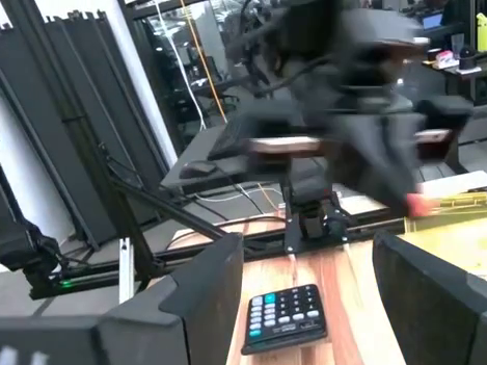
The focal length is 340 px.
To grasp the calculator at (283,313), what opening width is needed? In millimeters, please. 115 millimeters
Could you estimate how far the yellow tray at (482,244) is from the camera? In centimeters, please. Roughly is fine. 56 centimeters
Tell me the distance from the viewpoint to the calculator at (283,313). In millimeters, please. 500 millimeters
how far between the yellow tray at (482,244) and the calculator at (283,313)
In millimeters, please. 352 millimeters
